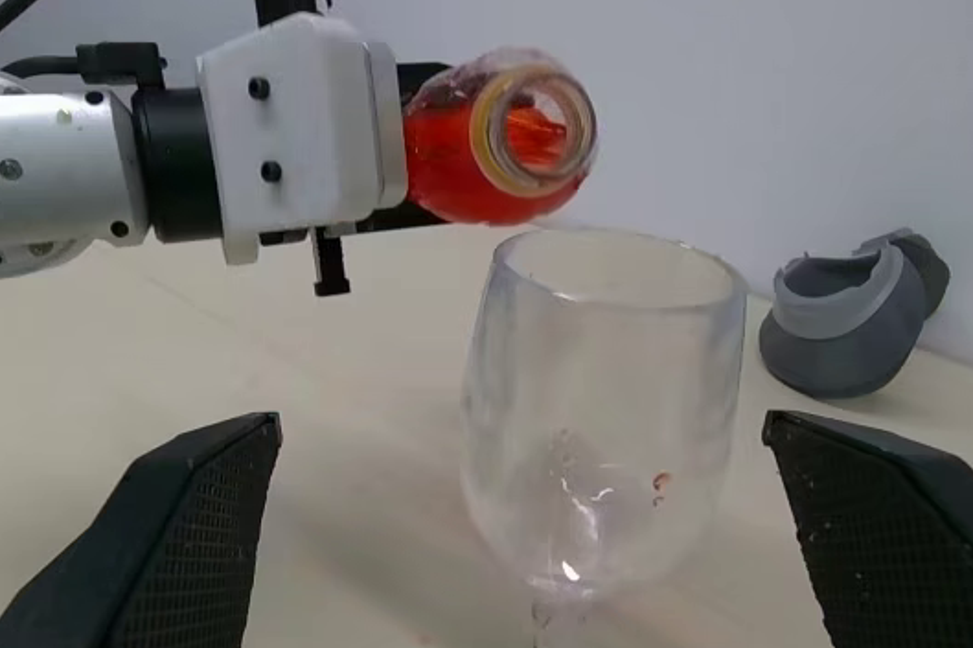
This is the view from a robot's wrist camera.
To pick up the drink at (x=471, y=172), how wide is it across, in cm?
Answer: 5.1 cm
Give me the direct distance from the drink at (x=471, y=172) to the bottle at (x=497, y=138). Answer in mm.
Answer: 11 mm
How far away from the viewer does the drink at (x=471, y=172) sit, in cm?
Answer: 19.1 cm
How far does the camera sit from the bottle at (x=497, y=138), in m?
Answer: 0.185 m
